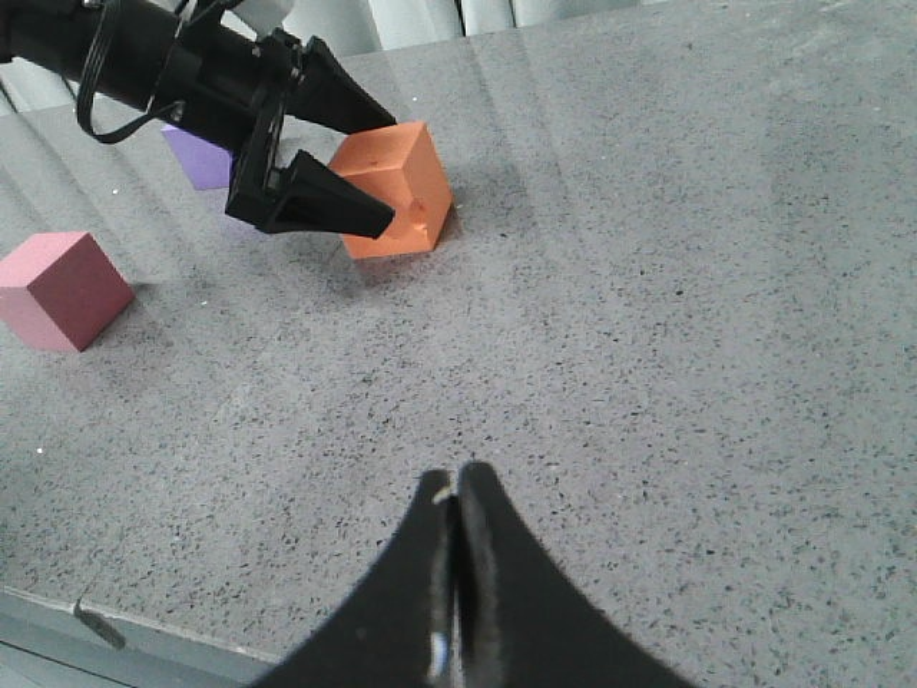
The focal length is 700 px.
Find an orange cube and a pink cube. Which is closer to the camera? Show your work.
Orange cube: at (393, 164), depth ≈ 41.7 cm
Pink cube: at (62, 287), depth ≈ 46.7 cm
Compare the depths: 41.7 < 46.7
Answer: orange cube
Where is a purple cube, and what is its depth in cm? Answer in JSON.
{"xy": [205, 161], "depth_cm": 61.9}
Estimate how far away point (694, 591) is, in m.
0.244
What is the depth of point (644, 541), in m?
0.263
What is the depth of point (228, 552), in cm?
31.4
